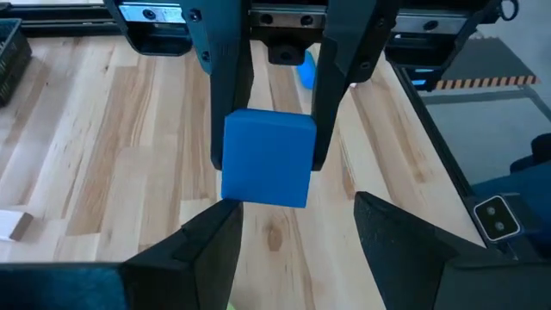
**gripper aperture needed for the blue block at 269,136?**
3.4 cm

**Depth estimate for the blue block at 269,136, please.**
10.4 cm

